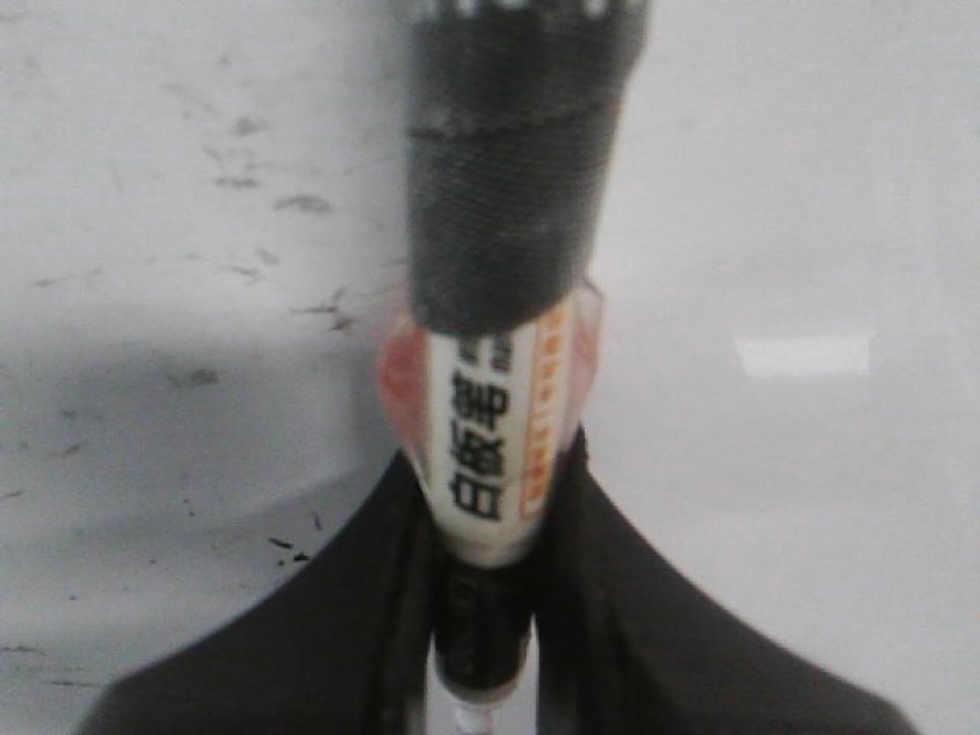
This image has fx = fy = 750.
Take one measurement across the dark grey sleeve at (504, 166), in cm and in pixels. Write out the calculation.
Physical size ≈ 2.1 cm
Endpoints: (409, 165), (605, 168)
Size in the image = √((605 - 409)² + (168 - 165)²) = 196 px
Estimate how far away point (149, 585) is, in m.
0.139
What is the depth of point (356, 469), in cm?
12.4
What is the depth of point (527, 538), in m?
0.099
